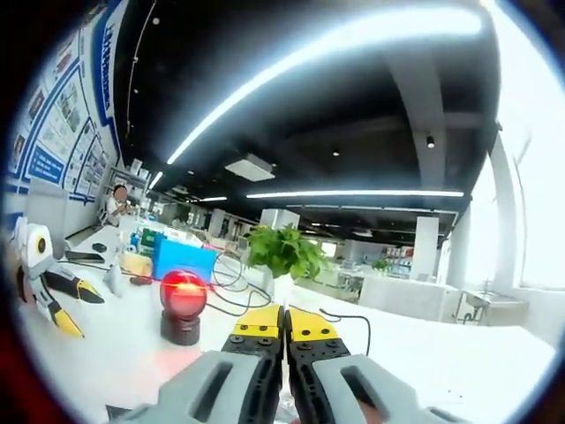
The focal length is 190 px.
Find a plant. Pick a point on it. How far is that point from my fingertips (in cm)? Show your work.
Where the fingertips would meet: at (309, 294), depth ~ 12.8 cm
Plant: at (281, 249), depth ~ 73.0 cm
Forward = object depth - fingertip depth = 73.0 - 12.8 = 60.2 cm
Right of the fingertips ~ -6.0 cm
Down from the fingertips ~ 6.8 cm
Straight-line distance = sqrt(forward**2 + right**2 + down**2) = sqrt(60.2**2 + (-6.0)**2 + 6.8**2) = 60.9 cm
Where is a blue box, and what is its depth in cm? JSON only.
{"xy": [171, 255], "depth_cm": 51.7}
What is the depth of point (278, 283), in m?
0.753
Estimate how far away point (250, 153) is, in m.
3.684
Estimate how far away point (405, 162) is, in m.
2.634
